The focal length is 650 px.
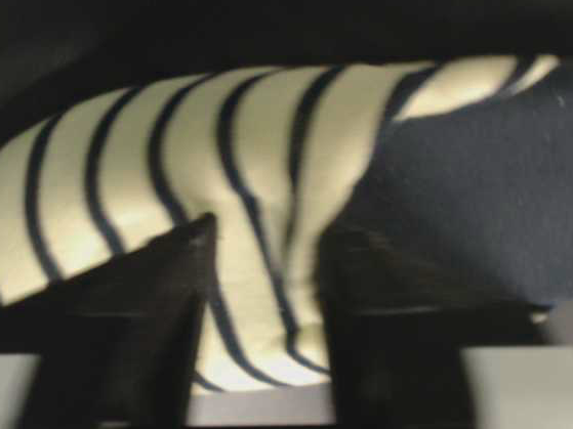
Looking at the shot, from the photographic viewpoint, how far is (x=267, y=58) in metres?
0.197

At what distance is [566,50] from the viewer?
197 mm

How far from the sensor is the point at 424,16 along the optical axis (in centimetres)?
19.4

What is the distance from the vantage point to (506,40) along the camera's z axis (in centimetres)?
19.6

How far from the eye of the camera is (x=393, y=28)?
0.195 m

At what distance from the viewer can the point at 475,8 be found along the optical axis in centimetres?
19.3

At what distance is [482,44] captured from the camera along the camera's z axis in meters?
0.196

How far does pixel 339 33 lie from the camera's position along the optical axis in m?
0.195

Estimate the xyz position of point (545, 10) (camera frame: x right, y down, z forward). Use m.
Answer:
(0.077, -0.061, 0.193)

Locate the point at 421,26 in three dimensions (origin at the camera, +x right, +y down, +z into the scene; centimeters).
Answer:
(4.1, -5.7, 19.5)

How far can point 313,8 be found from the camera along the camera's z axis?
19.4 cm

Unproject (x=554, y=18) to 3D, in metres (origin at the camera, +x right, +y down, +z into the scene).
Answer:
(0.080, -0.059, 0.194)
